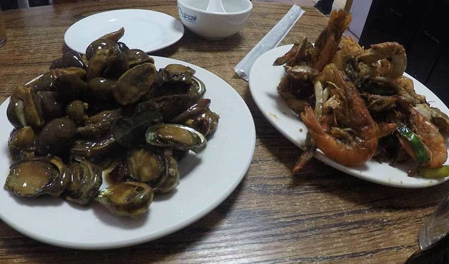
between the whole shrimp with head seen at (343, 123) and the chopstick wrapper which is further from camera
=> It would be the chopstick wrapper.
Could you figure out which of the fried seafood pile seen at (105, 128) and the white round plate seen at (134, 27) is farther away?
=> The white round plate is deeper.
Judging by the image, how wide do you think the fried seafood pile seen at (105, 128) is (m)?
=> 0.198 metres wide.
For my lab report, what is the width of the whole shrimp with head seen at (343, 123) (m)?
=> About 0.068 metres, judging by the image.
